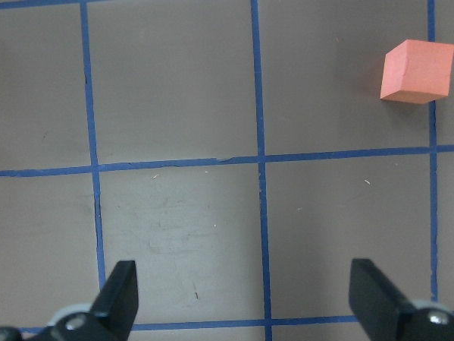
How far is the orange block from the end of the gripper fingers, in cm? 39.7
